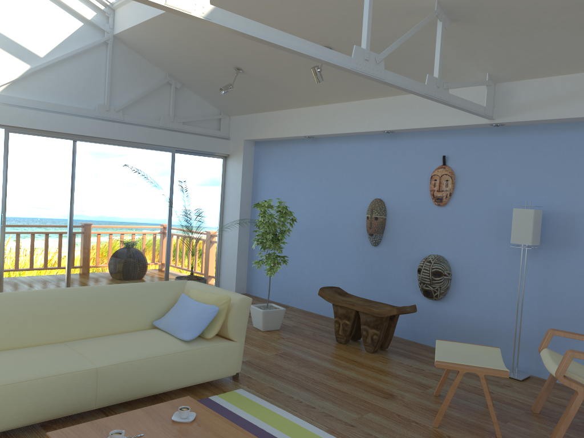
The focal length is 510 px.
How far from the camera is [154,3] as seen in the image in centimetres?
221

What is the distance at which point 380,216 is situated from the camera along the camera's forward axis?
556cm

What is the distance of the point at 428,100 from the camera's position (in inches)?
197

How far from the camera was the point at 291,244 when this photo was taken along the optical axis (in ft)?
21.9

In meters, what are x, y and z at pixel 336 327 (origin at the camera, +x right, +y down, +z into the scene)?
(0.45, 1.09, 5.09)

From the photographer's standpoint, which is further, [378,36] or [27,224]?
[27,224]

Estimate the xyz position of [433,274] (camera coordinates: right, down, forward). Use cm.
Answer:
(139, 55, 497)

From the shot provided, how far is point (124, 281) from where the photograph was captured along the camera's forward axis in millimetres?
6447

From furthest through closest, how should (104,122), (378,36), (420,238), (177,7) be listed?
(104,122)
(420,238)
(378,36)
(177,7)

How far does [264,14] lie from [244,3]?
0.20m

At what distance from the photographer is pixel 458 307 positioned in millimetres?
4949

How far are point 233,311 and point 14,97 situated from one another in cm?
362

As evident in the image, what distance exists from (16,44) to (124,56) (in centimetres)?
123

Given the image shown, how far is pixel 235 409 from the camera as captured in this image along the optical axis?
3306 mm

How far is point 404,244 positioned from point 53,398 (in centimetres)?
368

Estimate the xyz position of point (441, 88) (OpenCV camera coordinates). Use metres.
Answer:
(1.15, -1.01, 3.89)

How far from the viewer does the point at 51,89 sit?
18.7 ft

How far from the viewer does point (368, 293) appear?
5.75m

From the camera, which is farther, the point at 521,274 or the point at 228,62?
the point at 228,62

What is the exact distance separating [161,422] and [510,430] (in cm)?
223

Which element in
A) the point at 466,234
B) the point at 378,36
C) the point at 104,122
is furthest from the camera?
the point at 104,122

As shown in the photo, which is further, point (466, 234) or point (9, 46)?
point (9, 46)

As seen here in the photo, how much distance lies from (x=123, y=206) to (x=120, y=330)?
9.48ft
